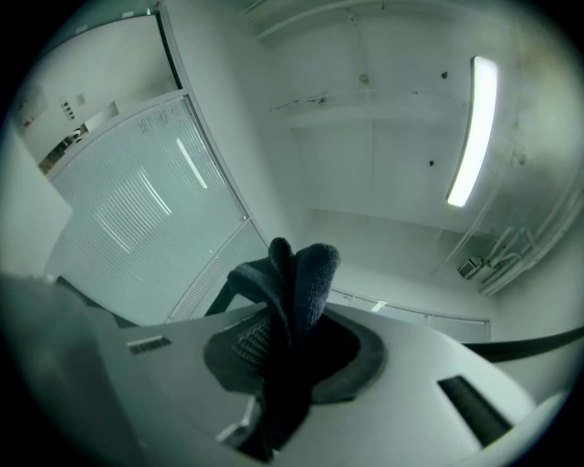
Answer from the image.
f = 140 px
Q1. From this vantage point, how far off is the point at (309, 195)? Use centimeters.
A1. around 256.1 centimeters

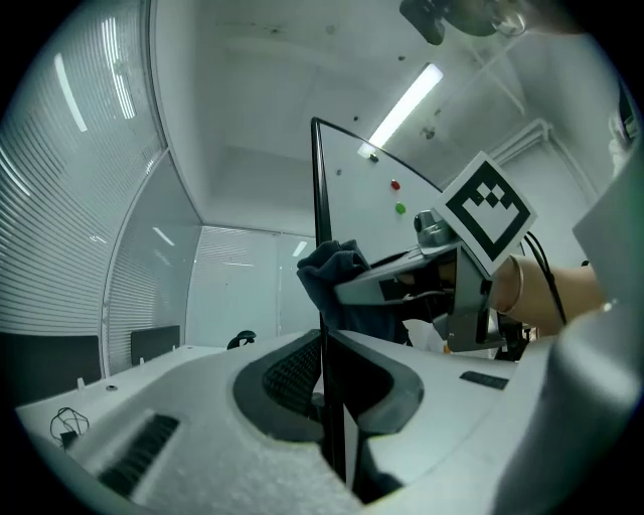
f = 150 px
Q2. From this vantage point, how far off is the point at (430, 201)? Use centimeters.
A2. around 44.0 centimeters

